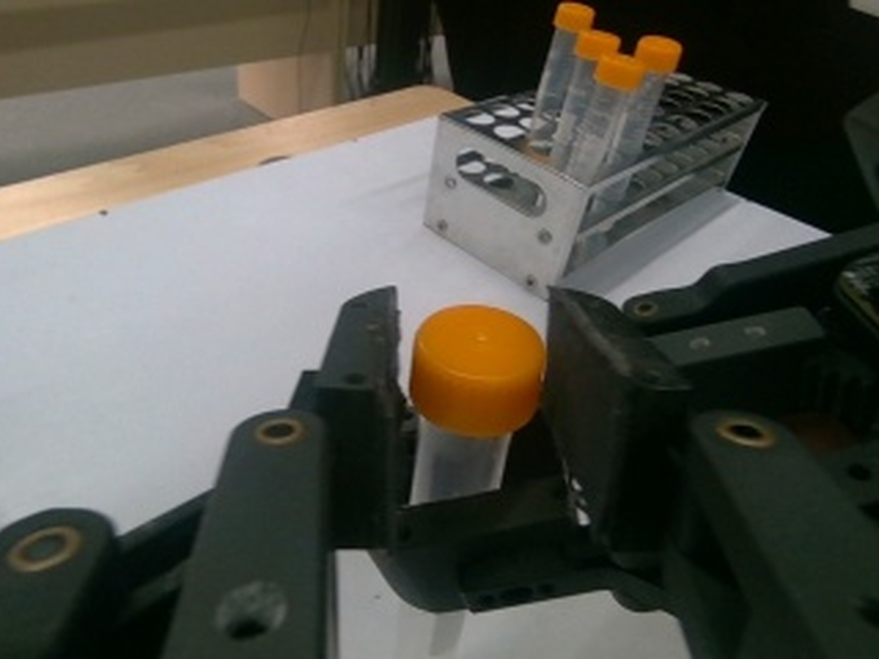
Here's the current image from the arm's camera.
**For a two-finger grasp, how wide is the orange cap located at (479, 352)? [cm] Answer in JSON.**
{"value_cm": 2.1}

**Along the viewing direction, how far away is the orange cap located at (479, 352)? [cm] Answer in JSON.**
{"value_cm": 9.5}

